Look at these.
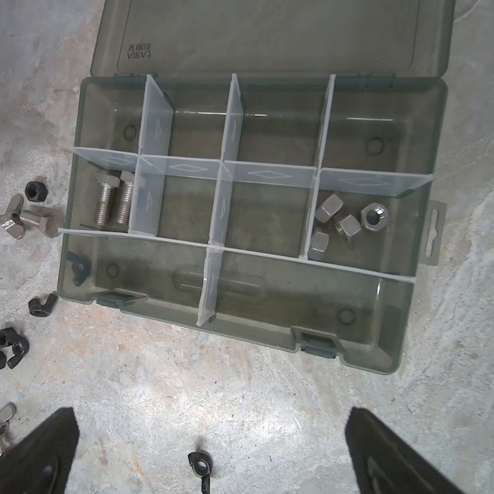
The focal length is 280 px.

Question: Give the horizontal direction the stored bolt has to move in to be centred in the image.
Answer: right

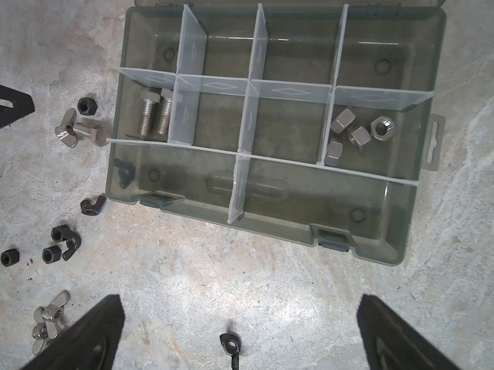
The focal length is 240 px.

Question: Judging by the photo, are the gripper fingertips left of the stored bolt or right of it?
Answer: right

